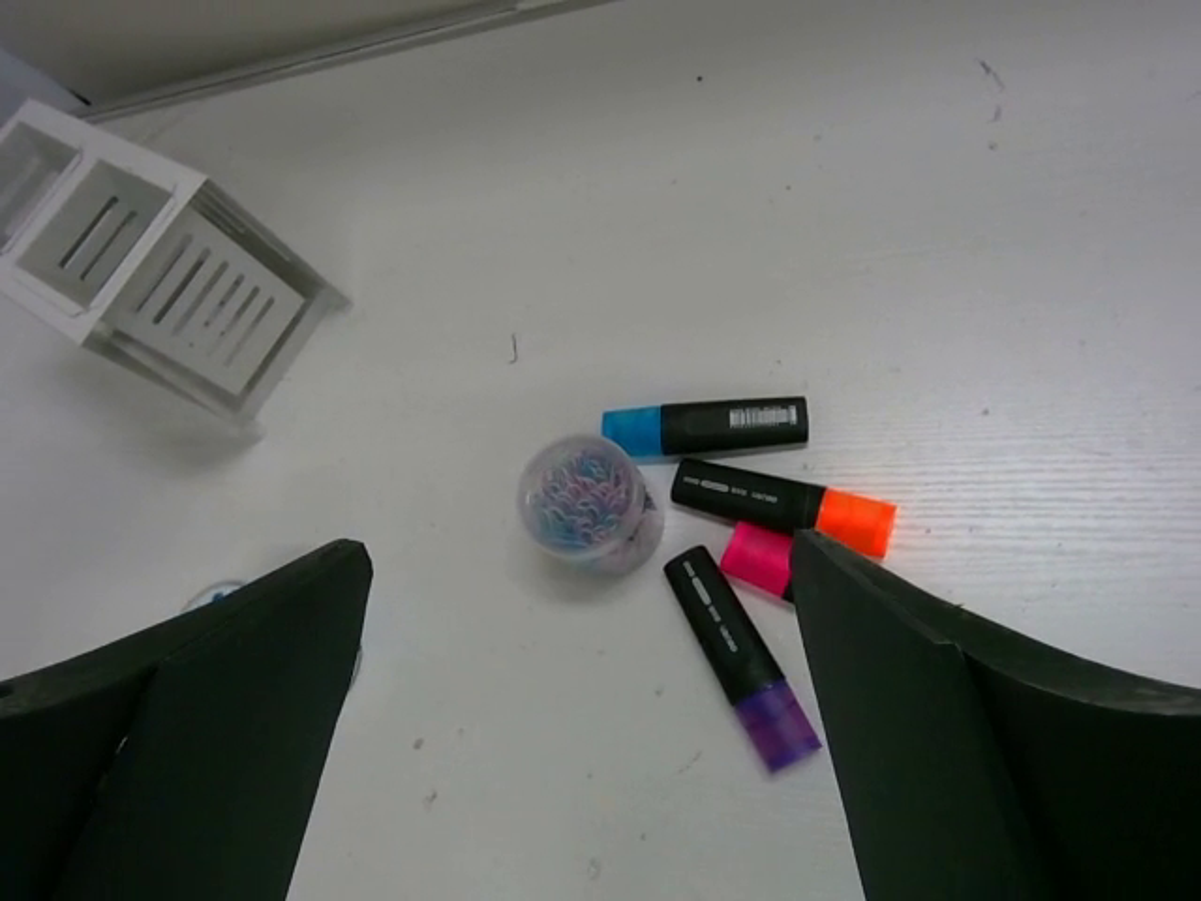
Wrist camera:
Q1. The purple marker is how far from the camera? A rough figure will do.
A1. 32 cm.

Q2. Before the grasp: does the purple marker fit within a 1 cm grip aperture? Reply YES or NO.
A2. NO.

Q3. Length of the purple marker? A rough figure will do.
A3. 10 cm.

